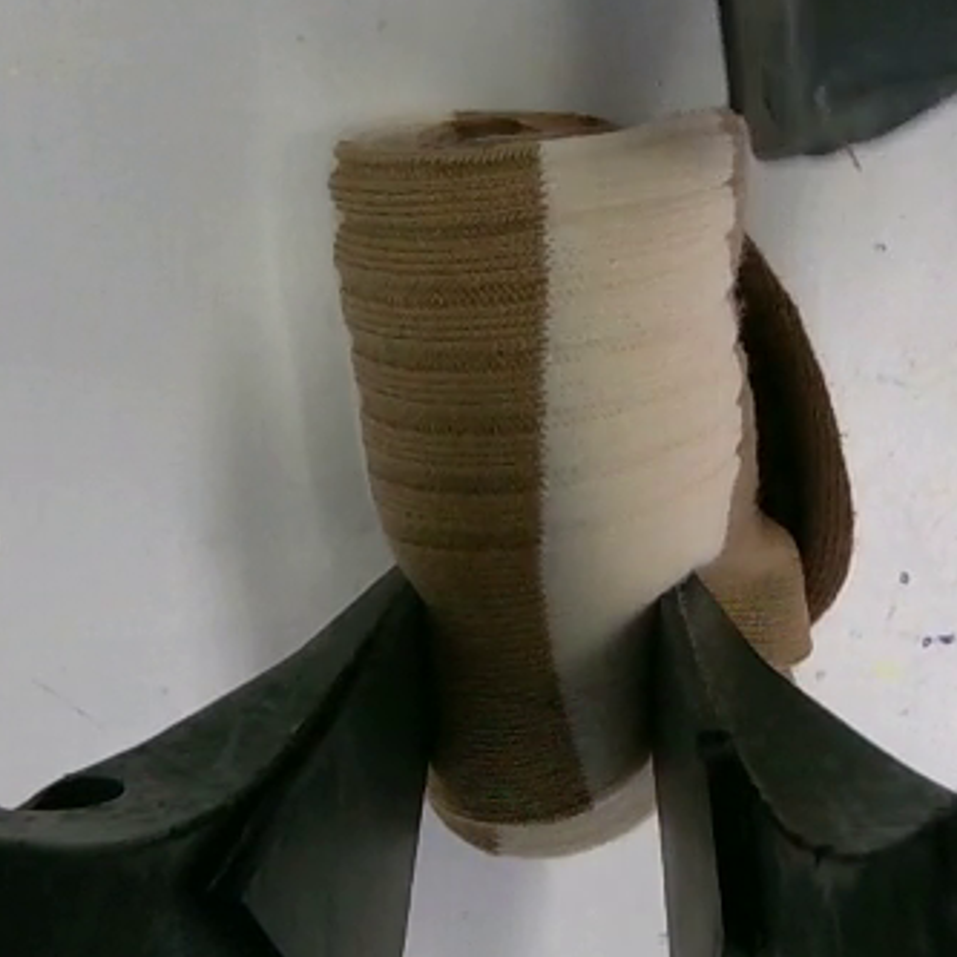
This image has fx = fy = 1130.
How far left/right must the TCP travel to sit in line with the brown-and-tan striped sock?
Answer:
0.5 centimetres to the right
